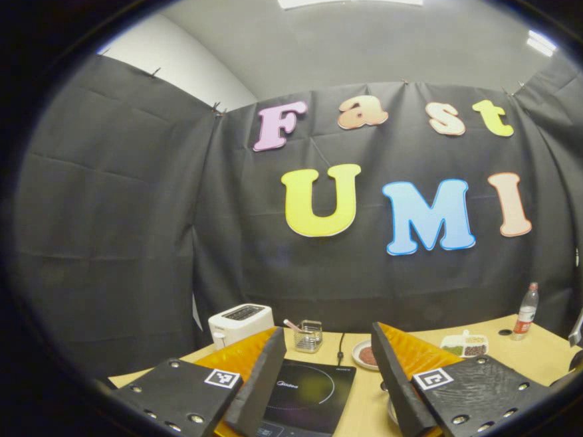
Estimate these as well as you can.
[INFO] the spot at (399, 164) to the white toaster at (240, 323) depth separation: 27 centimeters.
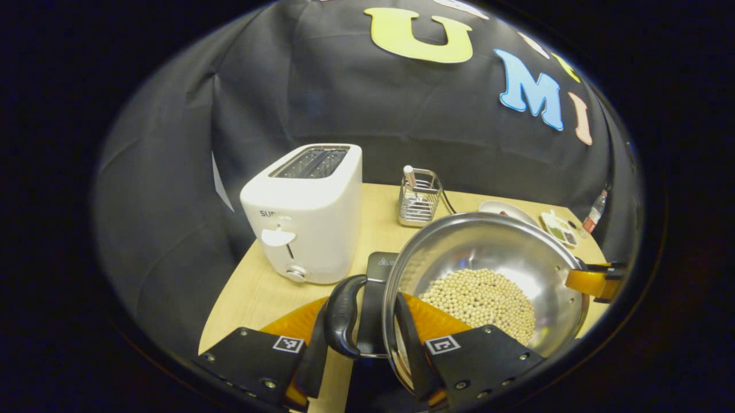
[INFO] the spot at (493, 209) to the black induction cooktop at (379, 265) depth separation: 20 centimeters.
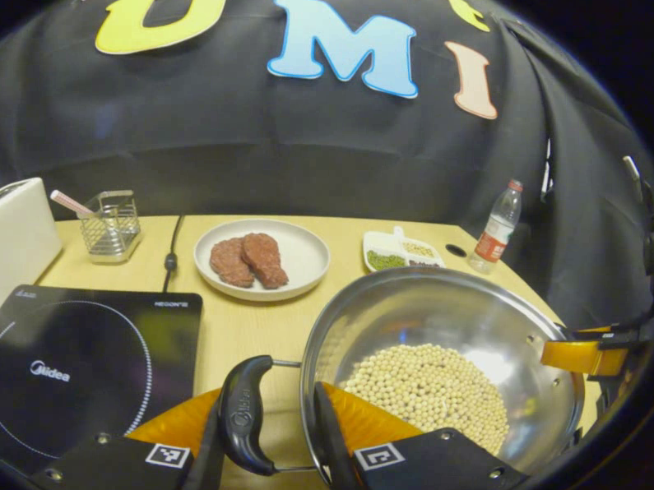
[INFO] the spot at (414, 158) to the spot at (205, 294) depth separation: 32 centimeters.
